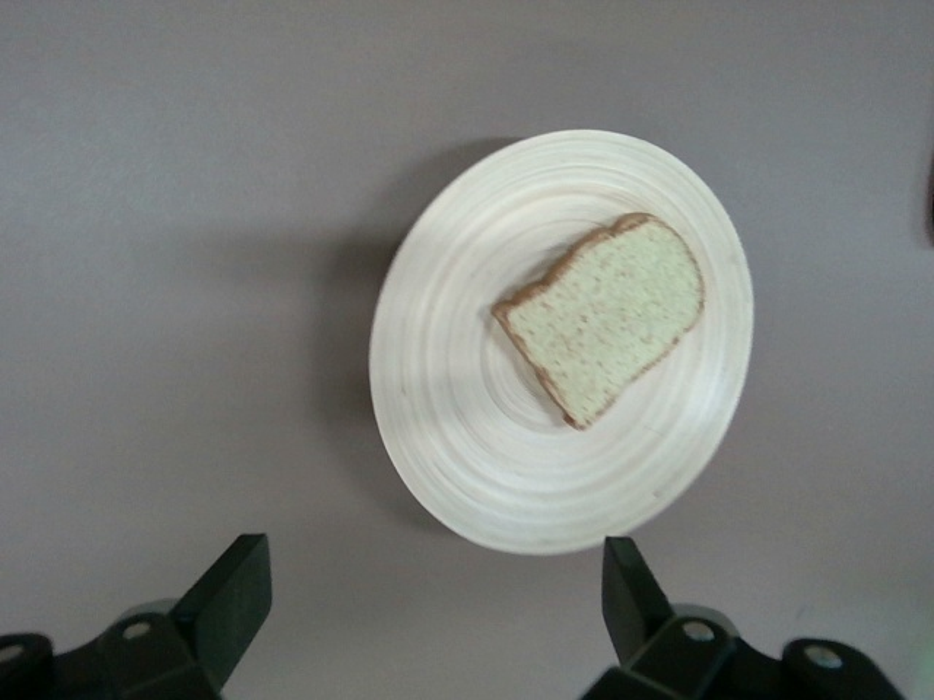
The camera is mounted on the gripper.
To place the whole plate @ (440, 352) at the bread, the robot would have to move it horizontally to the right in the image.
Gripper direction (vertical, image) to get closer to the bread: up.
